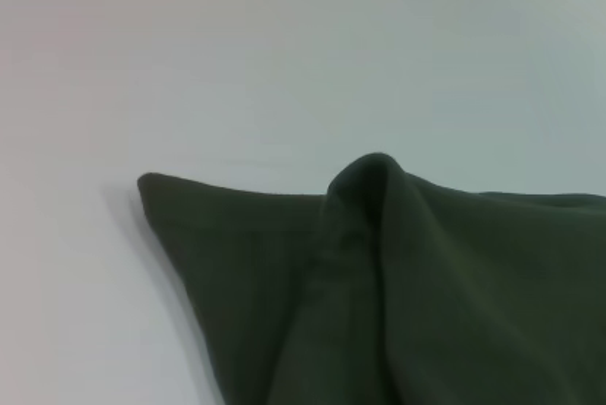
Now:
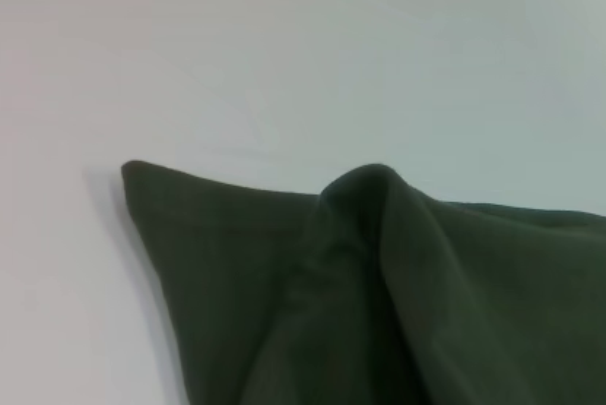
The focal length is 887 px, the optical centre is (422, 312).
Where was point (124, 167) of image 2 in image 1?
[140, 180]
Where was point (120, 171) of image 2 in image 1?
[136, 185]
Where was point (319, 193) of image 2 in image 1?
[326, 190]
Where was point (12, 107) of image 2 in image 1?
[28, 134]
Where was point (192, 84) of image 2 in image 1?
[197, 101]
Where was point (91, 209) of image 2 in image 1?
[111, 223]
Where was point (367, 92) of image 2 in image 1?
[366, 98]
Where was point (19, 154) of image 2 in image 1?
[39, 177]
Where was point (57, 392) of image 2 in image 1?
[94, 391]
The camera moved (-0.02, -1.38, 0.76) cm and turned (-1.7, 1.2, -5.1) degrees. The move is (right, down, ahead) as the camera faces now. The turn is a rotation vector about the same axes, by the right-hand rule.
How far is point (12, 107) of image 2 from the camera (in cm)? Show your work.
In image 1: (28, 134)
Lens distortion: small
Without the rotation = (28, 134) rotated by (1.7, -1.2, 5.1) degrees = (22, 69)
Disparity in y = 69 - 107 = -38 px
Pixels from centre = 69 - 312 = -243 px
Depth = (focal length × move down - pixels from centre × move ahead) / disparity = (887 × (-1.38) - (-243) × 0.76) / (-38) = (-1224.06 - (-184.68)) / (-38) = -1039.38 / (-38) = 27.4 cm
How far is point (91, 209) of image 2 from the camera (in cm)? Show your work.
In image 1: (111, 223)
Lens distortion: small
Without the rotation = (111, 223) rotated by (1.7, -1.2, 5.1) degrees = (99, 167)
Disparity in y = 167 - 209 = -42 px
Pixels from centre = 167 - 312 = -145 px
Depth = (focal length × move down - pixels from centre × move ahead) / disparity = (887 × (-1.38) - (-145) × 0.76) / (-42) = (-1224.06 - (-110.2)) / (-42) = -1113.86 / (-42) = 26.5 cm
